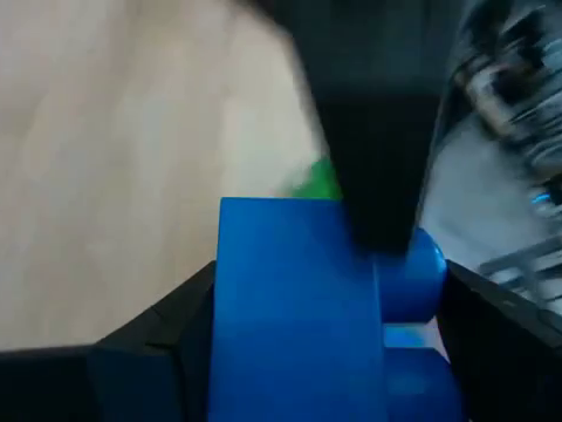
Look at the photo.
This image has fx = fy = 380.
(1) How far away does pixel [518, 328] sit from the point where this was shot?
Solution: about 66mm
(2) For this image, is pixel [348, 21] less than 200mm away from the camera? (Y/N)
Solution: Y
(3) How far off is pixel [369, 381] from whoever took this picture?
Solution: about 72mm
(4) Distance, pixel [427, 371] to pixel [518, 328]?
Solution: about 22mm
